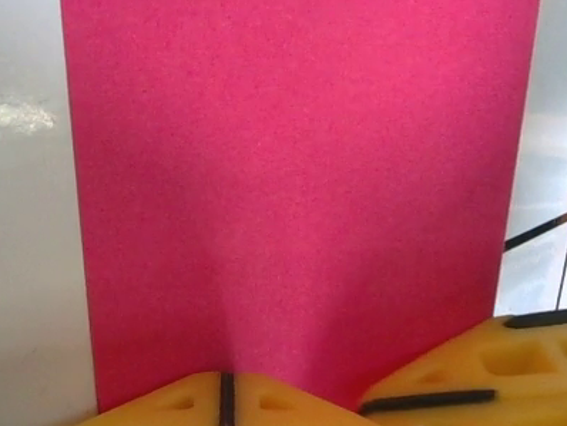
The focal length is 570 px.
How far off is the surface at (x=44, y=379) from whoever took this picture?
It's about 7.0 centimeters away.

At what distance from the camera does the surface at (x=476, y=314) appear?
Somewhere near 16.3 centimeters.

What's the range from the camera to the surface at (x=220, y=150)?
It's roughly 8.1 centimeters from the lens.

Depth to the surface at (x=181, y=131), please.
7.6 centimeters, roughly.

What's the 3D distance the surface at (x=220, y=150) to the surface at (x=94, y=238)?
Somewhere around 2.2 centimeters.

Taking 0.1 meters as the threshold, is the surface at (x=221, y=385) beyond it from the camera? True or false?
false

